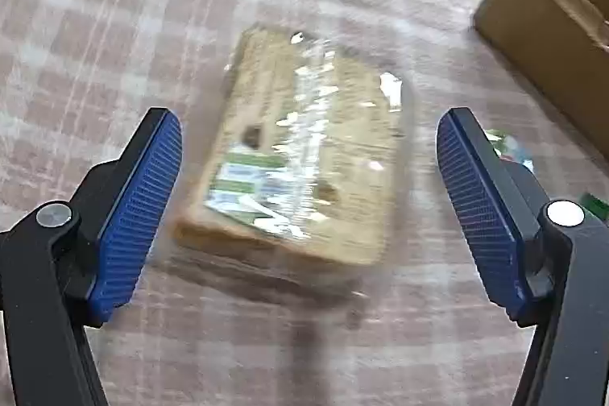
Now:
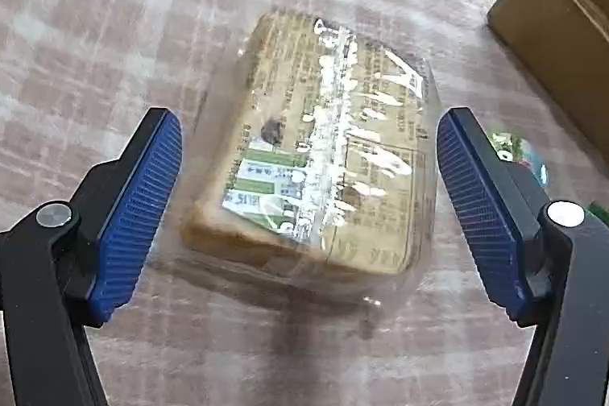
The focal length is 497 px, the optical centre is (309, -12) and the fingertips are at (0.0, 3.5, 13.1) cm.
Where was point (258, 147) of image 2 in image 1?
[238, 151]
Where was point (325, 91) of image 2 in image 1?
[301, 98]
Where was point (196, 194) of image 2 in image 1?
[183, 196]
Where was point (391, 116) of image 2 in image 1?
[365, 117]
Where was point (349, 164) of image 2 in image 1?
[324, 163]
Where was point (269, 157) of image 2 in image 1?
[248, 159]
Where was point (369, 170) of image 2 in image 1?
[343, 168]
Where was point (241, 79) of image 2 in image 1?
[225, 91]
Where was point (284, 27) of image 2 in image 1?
[264, 42]
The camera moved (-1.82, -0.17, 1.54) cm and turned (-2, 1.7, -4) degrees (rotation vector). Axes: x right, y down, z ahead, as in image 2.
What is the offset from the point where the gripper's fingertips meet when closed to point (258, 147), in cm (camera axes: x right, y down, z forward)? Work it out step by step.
Same point in image 1: (238, 151)
Lens distortion: small
Corrected for the turn = (238, 151) rotated by (2, -1.7, 4) degrees = (213, 127)
Shift in x = 213 - 258 = -45 px
Pixels from centre = 213 - 309 = -96 px
Depth = (focal length * move right - pixels from centre * move ahead) / shift = (497 * (-1.82) - (-96) * 1.54) / (-45) = (-904.54 - (-147.84)) / (-45) = -756.7 / (-45) = 16.8 cm
Right of the camera ~ -1.8 cm
Down from the camera ~ 5.6 cm
Offset = (right, down, depth) - fingertips = (-1.8, 5.6, 16.8) - (0.0, 3.5, 13.1) = (-1.8, 2.1, 3.7) cm
Would closing now pinch that exact spot? no
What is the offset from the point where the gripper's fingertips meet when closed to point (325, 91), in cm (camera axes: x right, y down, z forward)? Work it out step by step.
Same point in image 1: (301, 98)
Lens distortion: small
Corrected for the turn = (301, 98) rotated by (2, -1.7, 4) degrees = (279, 79)
Shift in x = 279 - 325 = -46 px
Pixels from centre = 279 - 309 = -30 px
Depth = (focal length * move right - pixels from centre * move ahead) / shift = (497 * (-1.82) - (-30) * 1.54) / (-46) = (-904.54 - (-46.2)) / (-46) = -858.34 / (-46) = 18.7 cm
Right of the camera = (x - centre x) * depth / focal length = (325 - 309) * 18.7 / 497 = 0.6 cm
Down from the camera = (y - centre y) * depth / focal length = (91 - (-12)) * 18.7 / 497 = 3.9 cm
Offset = (right, down, depth) - fingertips = (0.6, 3.9, 18.7) - (0.0, 3.5, 13.1) = (0.6, 0.4, 5.6) cm
Would closing now pinch that exact spot? no
